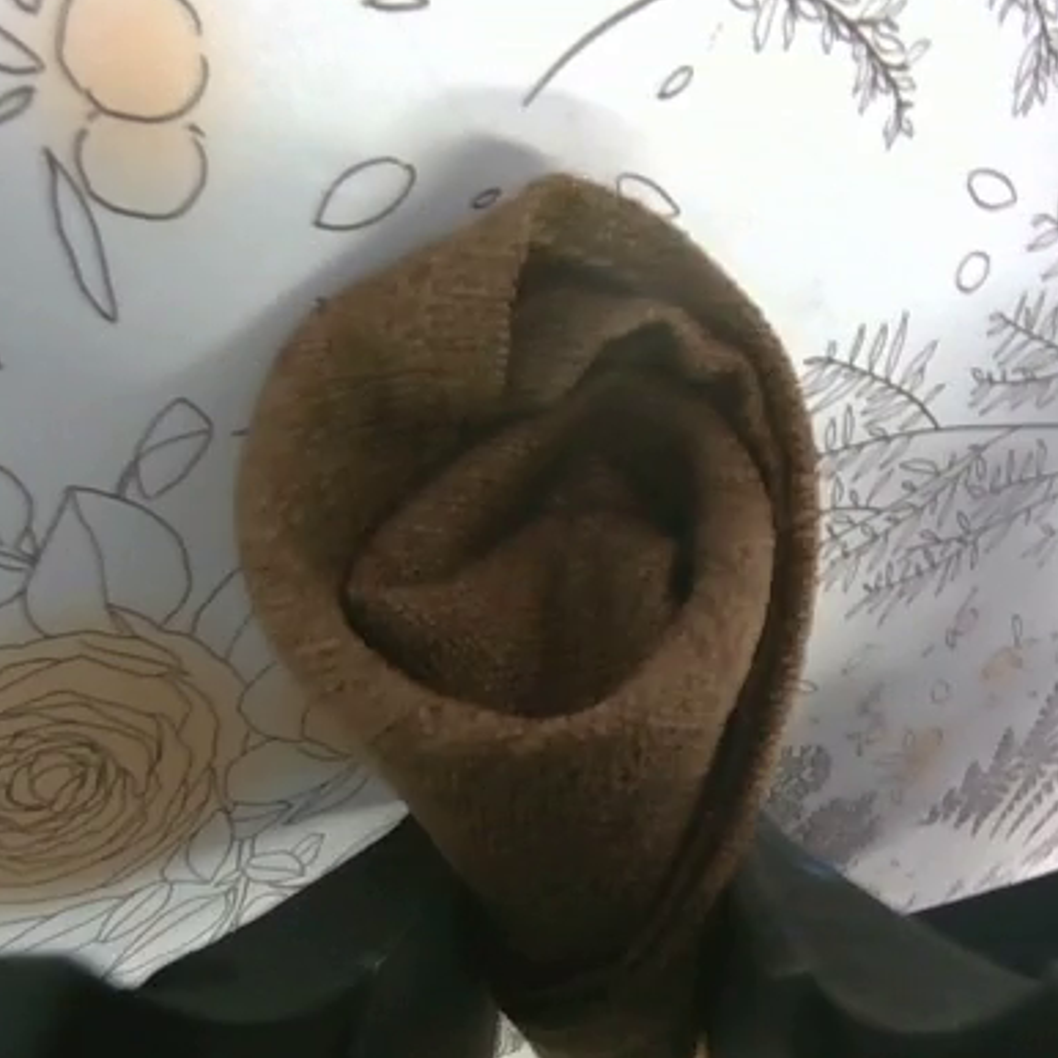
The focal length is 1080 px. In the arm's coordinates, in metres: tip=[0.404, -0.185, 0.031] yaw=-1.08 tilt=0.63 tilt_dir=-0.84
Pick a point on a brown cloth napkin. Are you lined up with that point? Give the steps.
Brown cloth napkin: pixel (527, 483)
Where the gripper would land if it went straight down: (551, 726)
Error right in the picture ≈ -0.011 m
Error up in the picture ≈ 0.054 m
Picture right, in the arm's axes = (cos(yaw), sin(yaw)) = (cos(-1.08), sin(-1.08)) = (0.471, -0.882)
Picture up, in the arm's axes = (-sin(yaw), cos(yaw)) = (0.882, 0.471)
Move = error right × picture right + error up × picture up = -0.011 × (0.471, -0.882) + 0.054 × (0.882, 0.471) = (0.042, 0.035) m
New position = tip + move = (0.404, -0.185) + (0.042, 0.035) = (0.446, -0.150) m
Distance to move = √(0.042² + 0.035²) = 0.055 m
Lined up (within 0.02 m)? 0.055 ≥ 0.02, so no
